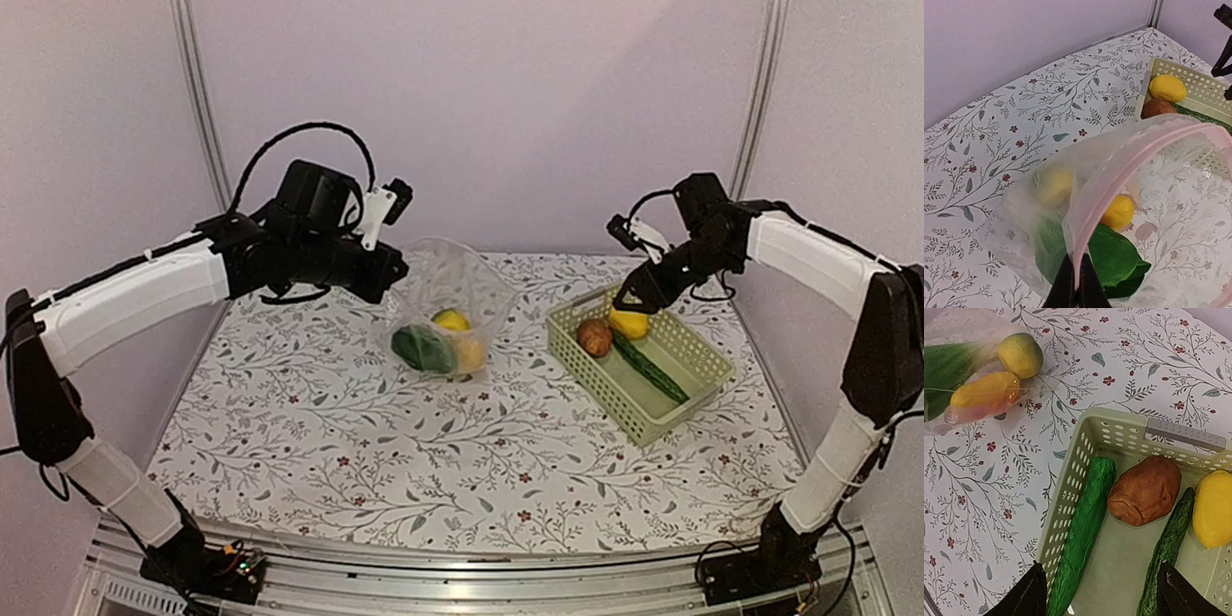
Please tell me the depth of the basket seen at 1068,513 as seen from the camera. Tell me briefly. About 9.0 inches from the camera.
For this image, determine the depth of pixel 942,593. Answer in a sentence. I'd estimate 11.0 inches.
Estimate the distance that separates the basket seen at 1068,513 and pixel 972,580. Tell me briefly. Straight line: 8.0 inches.
How far is pixel 972,580 from where the picture was taken? Tell me briefly. 10.8 inches.
How far from the camera would you say pixel 1030,348 is? Answer in a sentence. That's 10.8 inches.
